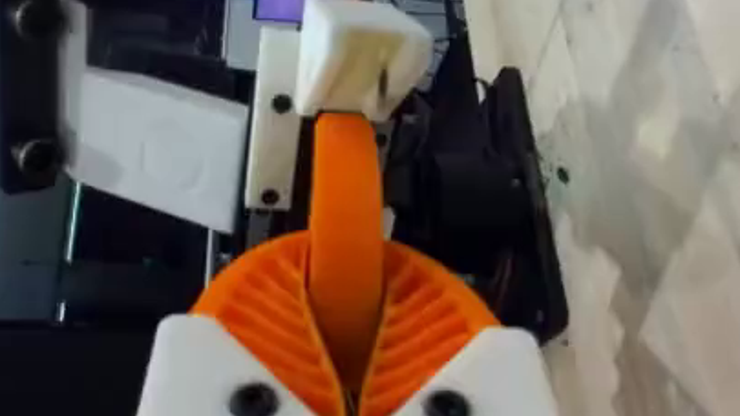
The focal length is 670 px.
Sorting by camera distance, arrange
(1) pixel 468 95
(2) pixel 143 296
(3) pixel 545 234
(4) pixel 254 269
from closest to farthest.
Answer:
1. (4) pixel 254 269
2. (3) pixel 545 234
3. (1) pixel 468 95
4. (2) pixel 143 296

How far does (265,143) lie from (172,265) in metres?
3.27

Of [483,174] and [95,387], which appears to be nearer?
[483,174]

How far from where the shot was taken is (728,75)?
0.962 feet

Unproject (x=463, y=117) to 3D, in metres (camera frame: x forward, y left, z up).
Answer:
(0.597, -0.082, 0.080)

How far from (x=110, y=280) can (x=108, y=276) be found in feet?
0.07

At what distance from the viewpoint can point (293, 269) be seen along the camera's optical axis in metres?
0.18

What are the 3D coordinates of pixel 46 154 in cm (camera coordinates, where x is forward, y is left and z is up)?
(30.4, 15.0, 2.5)

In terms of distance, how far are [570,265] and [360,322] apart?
0.26 metres

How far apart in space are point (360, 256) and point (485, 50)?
43.7 centimetres

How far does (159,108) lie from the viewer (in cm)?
28.7

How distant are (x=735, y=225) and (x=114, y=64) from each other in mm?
286

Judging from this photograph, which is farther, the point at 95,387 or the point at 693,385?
the point at 95,387

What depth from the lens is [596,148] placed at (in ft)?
1.27

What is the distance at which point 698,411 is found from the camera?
29.0cm

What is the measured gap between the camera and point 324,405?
143mm

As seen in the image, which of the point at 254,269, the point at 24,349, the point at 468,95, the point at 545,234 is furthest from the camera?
the point at 24,349

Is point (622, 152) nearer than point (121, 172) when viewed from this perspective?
No

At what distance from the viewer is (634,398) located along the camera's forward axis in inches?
13.09

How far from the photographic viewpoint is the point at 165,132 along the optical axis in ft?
0.95

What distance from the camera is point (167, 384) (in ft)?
0.45

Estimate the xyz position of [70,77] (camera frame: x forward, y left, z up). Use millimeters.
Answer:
(294, 134, 58)

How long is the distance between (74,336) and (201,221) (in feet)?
6.08
